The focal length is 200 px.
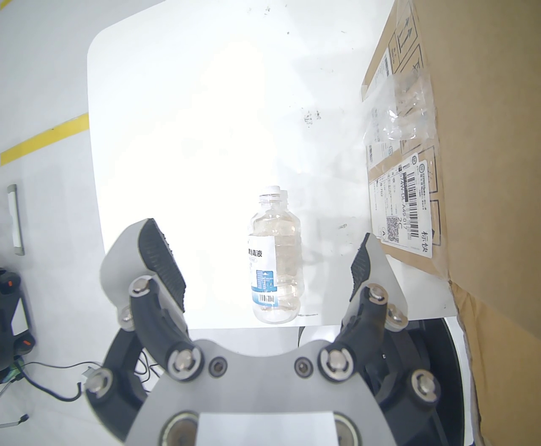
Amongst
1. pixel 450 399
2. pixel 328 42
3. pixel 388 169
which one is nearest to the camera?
pixel 388 169

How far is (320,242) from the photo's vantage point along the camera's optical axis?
0.30 metres

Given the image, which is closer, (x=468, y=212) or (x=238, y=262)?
(x=468, y=212)

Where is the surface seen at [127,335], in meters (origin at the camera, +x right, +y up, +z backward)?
(-0.056, -0.046, -0.079)

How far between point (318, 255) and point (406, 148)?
0.592 ft

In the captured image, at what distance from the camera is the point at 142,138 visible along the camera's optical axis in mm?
346

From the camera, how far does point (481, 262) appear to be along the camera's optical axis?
9.6 cm

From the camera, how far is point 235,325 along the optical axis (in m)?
0.34

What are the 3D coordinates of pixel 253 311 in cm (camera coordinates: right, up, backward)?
(-1.3, -11.7, -27.0)

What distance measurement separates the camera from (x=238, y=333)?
0.95 m

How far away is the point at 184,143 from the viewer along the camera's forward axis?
0.33m

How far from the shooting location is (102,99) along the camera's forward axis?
358 mm

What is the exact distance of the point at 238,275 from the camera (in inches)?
12.95

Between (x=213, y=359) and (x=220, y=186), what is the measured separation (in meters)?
0.29

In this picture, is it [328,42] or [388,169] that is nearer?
[388,169]

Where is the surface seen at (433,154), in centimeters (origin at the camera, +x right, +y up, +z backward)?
(11.9, 4.9, -13.4)

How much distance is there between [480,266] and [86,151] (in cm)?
155.6

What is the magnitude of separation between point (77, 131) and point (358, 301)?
1.60 metres

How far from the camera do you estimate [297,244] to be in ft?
0.96

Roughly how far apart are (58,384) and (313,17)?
224.1cm

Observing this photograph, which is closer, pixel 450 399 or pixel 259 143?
pixel 259 143

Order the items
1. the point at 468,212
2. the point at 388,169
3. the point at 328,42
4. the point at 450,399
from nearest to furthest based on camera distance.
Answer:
the point at 468,212 → the point at 388,169 → the point at 328,42 → the point at 450,399

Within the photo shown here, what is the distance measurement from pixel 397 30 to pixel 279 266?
0.26 metres
